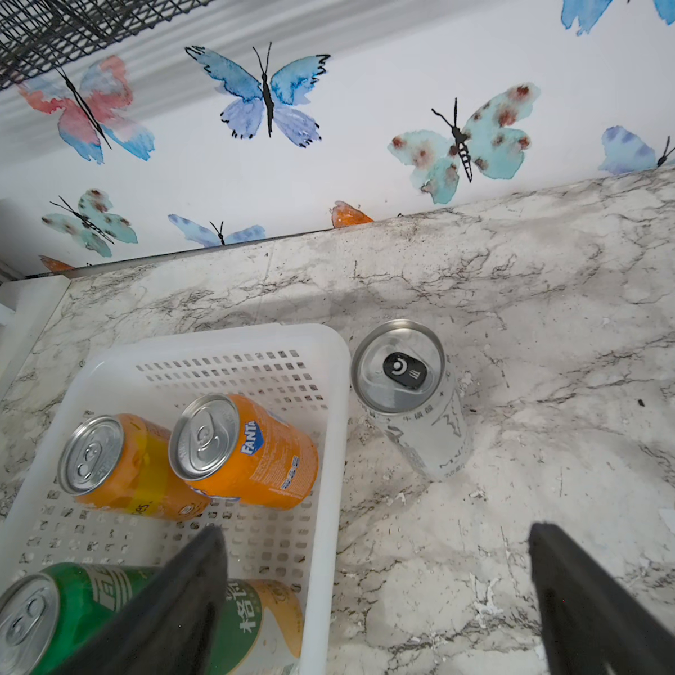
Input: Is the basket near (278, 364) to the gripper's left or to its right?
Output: Left.
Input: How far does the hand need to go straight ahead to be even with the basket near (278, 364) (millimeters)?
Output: 205 mm.
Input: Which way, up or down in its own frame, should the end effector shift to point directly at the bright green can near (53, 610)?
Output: Down.
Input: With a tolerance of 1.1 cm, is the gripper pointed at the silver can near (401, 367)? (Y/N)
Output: N.
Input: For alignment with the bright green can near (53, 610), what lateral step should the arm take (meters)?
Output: Left: 0.190 m.
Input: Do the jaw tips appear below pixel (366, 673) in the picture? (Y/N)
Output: N.
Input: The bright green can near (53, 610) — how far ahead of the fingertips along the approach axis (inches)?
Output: 2.7 in.
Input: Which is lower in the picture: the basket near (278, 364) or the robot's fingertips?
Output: The robot's fingertips.
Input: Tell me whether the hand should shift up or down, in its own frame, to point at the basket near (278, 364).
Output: Down.
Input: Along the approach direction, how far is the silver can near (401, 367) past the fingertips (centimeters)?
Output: 11.4 cm.
